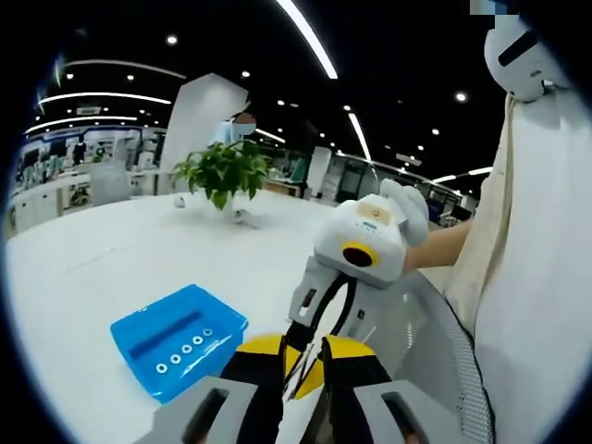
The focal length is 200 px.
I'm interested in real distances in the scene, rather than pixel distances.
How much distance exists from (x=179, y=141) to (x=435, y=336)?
361.9 centimetres

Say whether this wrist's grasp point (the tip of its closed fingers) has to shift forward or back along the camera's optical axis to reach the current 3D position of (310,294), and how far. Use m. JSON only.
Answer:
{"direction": "forward", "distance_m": 0.053}

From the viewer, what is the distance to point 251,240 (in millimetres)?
630

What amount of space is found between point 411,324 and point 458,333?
9.1 cm

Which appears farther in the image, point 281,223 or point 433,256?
point 281,223

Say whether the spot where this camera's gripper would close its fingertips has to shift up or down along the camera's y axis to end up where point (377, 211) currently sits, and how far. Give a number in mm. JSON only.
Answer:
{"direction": "up", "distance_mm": 80}

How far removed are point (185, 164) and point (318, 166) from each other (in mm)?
5101

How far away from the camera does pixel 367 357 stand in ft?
0.253

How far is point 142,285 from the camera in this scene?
0.915 feet

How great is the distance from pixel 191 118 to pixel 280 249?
3179mm

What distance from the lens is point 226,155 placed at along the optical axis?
2.031ft

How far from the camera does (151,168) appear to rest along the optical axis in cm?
217.7

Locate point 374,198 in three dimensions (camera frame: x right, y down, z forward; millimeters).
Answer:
(51, -33, 141)

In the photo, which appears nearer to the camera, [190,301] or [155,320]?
[155,320]

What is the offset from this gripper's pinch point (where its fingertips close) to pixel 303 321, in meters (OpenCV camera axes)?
(-0.007, 0.010, 0.042)

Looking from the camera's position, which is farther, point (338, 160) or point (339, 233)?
point (338, 160)

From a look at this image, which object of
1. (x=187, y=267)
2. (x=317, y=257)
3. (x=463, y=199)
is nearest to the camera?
(x=317, y=257)

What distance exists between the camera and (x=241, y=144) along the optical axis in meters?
0.665

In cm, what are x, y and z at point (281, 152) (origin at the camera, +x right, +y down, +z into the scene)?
(-65.4, -225.7, 454.0)

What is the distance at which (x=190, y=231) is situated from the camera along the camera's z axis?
0.568 metres

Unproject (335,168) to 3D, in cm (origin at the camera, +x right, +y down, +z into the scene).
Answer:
(78.2, -204.5, 519.4)

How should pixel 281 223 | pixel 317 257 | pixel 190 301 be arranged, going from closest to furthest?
pixel 317 257 < pixel 190 301 < pixel 281 223

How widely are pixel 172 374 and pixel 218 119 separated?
3610mm

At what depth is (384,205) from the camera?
0.135 m

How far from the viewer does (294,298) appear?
16.9 centimetres

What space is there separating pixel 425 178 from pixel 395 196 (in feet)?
18.851

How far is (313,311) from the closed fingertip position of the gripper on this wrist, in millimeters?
46
